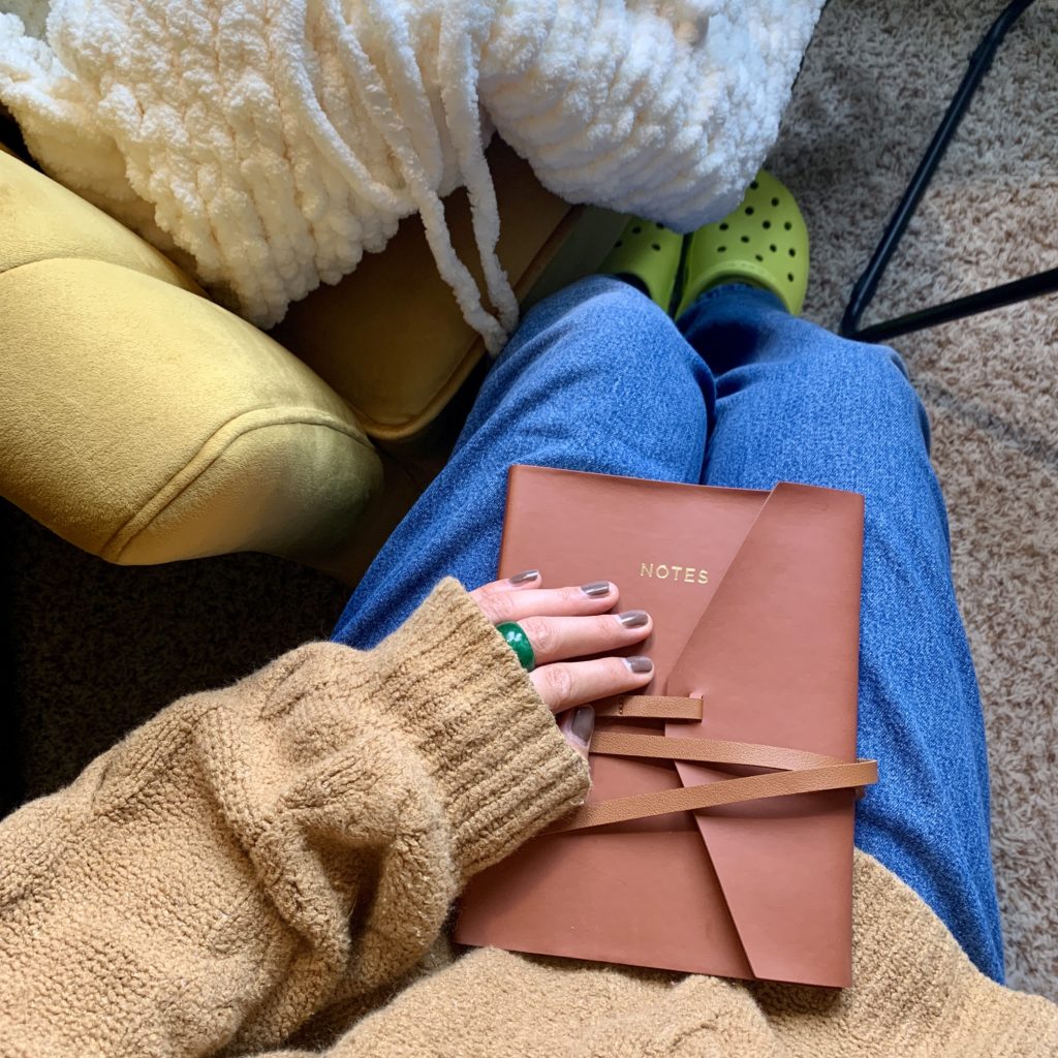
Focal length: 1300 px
1. what is distance of the notebook flap to the camera
Roughly is fine.
Estimated at 564 mm.
2. Which has more distance from the camera: the blue jeans or the green clog at [752, 248]?
The green clog is the farther one.
3. Looking at this photo, what's the depth of the brown leather notebook? Roughly is fine.
555 mm from the camera.
4. From this vantage point, how far off is pixel [721, 132]? Roughly is fine.
666 mm, roughly.
